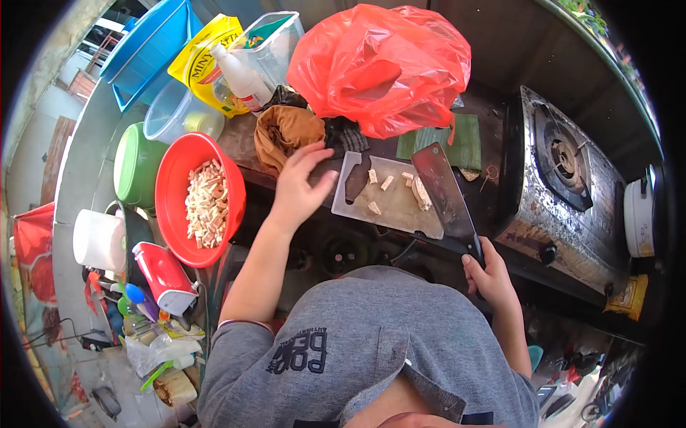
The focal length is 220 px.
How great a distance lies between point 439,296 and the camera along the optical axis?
0.234 metres

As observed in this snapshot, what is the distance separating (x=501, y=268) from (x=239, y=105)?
698mm

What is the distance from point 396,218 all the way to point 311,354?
0.317 meters

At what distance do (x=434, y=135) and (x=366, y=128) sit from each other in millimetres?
255

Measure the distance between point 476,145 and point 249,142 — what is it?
0.564m

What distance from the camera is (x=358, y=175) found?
460 millimetres

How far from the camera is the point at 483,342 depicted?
0.604 feet

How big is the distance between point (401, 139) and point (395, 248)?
0.879 m

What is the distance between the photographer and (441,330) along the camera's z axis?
19.9 centimetres

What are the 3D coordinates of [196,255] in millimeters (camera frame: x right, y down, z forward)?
(-363, 97, 493)

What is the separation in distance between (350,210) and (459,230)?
21.9 centimetres

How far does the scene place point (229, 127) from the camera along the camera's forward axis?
561mm

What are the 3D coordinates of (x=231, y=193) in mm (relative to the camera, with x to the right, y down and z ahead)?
(-202, -50, 398)

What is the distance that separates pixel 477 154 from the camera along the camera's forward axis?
0.395 m

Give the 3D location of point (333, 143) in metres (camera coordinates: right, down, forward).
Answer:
(-0.002, -0.168, 0.469)

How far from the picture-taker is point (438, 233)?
16.06 inches

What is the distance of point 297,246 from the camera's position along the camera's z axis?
1.410m

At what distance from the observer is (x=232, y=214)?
405mm

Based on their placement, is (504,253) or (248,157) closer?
(504,253)
